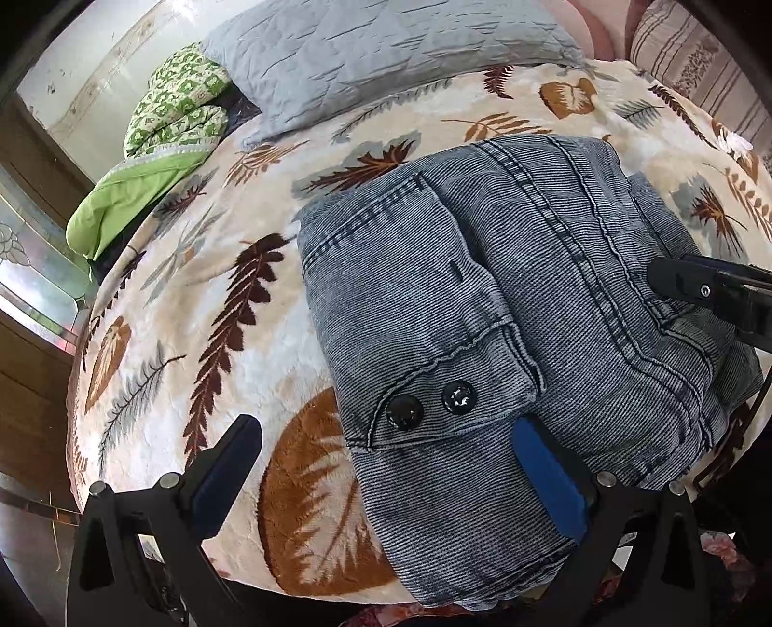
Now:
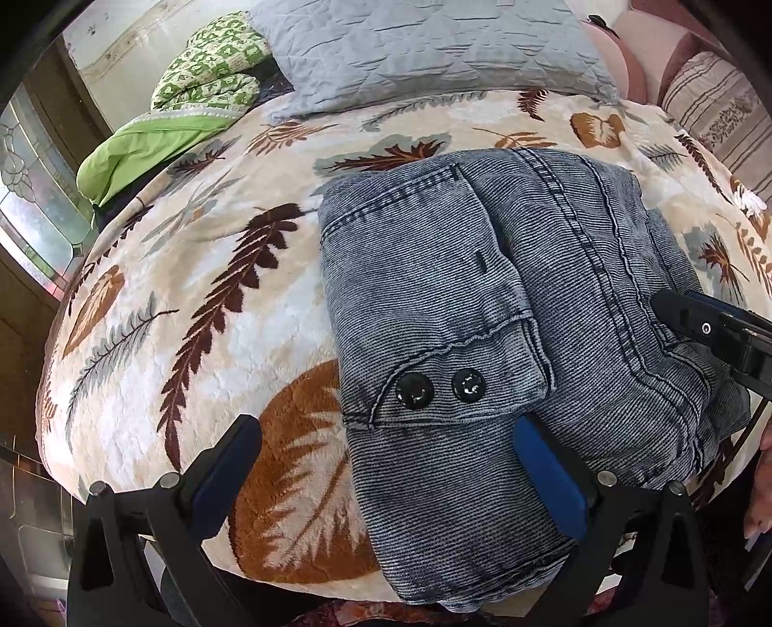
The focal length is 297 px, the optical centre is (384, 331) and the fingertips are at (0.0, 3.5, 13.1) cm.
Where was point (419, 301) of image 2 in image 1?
[401, 321]
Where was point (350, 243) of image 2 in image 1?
[328, 273]
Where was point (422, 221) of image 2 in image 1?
[394, 239]
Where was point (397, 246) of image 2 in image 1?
[373, 269]
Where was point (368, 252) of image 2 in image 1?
[346, 280]
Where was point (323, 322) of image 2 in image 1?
[319, 350]
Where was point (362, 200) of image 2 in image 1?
[334, 226]
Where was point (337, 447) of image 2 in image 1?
[349, 468]
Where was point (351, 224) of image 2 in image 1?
[327, 254]
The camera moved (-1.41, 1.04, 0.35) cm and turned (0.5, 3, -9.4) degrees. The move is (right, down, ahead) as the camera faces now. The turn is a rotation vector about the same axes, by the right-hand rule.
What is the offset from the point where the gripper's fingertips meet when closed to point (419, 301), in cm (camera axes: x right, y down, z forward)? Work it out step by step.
Same point in image 1: (401, 321)
Lens distortion: small
With the camera's turn undone = (401, 321) rotated by (-0.5, -3, 9.4) degrees = (387, 325)
Shift in x = 387 - 419 = -32 px
Pixels from centre = 387 - 384 = 3 px
Depth = (focal length * move right - pixels from centre * move ahead) / shift = (297 * (-1.41) - 3 * 0.35) / (-32) = (-418.77 - 1.05) / (-32) = -419.82 / (-32) = 13.1 cm
Right of the camera = (x - centre x) * depth / focal length = (419 - 384) * 13.1 / 297 = 1.5 cm
Down from the camera = (y - centre y) * depth / focal length = (301 - 331) * 13.1 / 297 = -1.3 cm
Offset = (right, down, depth) - fingertips = (1.5, -1.3, 13.1) - (0.0, 3.5, 13.1) = (1.5, -4.8, 0.0) cm
Between the fingers? no
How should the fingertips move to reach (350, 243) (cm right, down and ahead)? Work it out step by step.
Same point in image 1: (328, 273)
Lens distortion: small
With the camera's turn undone = (328, 273) rotated by (-0.5, -3, 9.4) degrees = (322, 265)
Shift in x = 322 - 350 = -28 px
Pixels from centre = 322 - 384 = -62 px
Depth = (focal length * move right - pixels from centre * move ahead) / shift = (297 * (-1.41) - (-62) * 0.35) / (-28) = (-418.77 - (-21.7)) / (-28) = -397.07 / (-28) = 14.2 cm
Right of the camera = (x - centre x) * depth / focal length = (350 - 384) * 14.2 / 297 = -1.6 cm
Down from the camera = (y - centre y) * depth / focal length = (243 - 331) * 14.2 / 297 = -4.2 cm
Offset = (right, down, depth) - fingertips = (-1.6, -4.2, 14.2) - (0.0, 3.5, 13.1) = (-1.6, -7.7, 1.1) cm
Between the fingers? no
